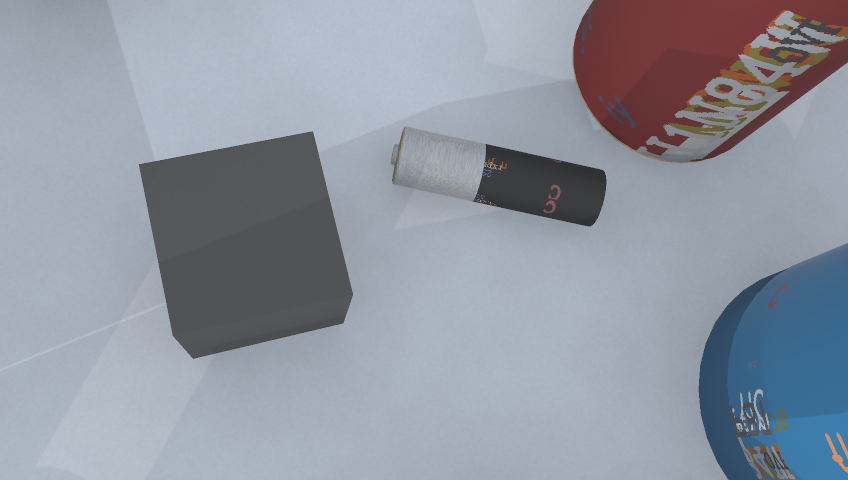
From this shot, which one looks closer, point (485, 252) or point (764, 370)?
point (764, 370)

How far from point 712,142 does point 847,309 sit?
0.205ft

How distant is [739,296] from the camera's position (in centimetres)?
21.9

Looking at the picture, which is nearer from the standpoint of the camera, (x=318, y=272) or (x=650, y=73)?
(x=318, y=272)

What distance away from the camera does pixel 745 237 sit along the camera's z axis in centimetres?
22.6

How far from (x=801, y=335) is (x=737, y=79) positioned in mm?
53

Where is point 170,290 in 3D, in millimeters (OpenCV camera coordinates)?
(-48, 10, 167)

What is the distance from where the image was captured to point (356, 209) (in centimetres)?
21.3

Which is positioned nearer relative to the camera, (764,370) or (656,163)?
(764,370)

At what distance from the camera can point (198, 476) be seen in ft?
0.631

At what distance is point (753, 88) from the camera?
0.181m

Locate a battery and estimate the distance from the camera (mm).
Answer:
[498, 176], 205 mm

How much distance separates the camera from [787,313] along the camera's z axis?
182 millimetres

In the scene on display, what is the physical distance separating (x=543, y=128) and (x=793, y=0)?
8.2 centimetres

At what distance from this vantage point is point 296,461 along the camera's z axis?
0.196 meters

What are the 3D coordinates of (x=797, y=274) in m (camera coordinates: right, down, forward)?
(0.082, 0.008, 0.192)

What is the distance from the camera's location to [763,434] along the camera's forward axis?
185mm

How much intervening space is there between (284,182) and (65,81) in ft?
0.239
